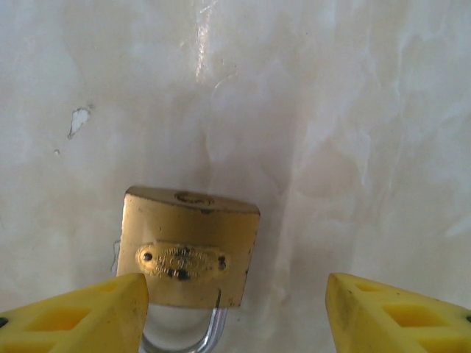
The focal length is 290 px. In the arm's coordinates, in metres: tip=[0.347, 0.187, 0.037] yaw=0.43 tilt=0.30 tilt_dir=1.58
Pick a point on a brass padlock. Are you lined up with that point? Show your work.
Brass padlock: at (190, 240)
Going straight down, the gripper lands at: (233, 271)
Offset right in the picture ≈ -0.015 m
Offset up in the picture ≈ 0.013 m
Picture right, in the arm's axes = (cos(yaw), sin(yaw)) = (cos(0.43), sin(0.43)) = (0.909, 0.417)
Picture up, in the arm's axes = (-sin(yaw), cos(yaw)) = (-0.417, 0.909)
Move = offset right × picture right + offset up × picture up = -0.015 × (0.909, 0.417) + 0.013 × (-0.417, 0.909) = (-0.019, 0.006) m
Target = tip + move = (0.347, 0.187) + (-0.019, 0.006) = (0.328, 0.193) m
Length of the move = √((-0.019)² + 0.006²) = 0.01992 m
Lined up (within 0.02 m)? 0.01992 < 0.02, so yes
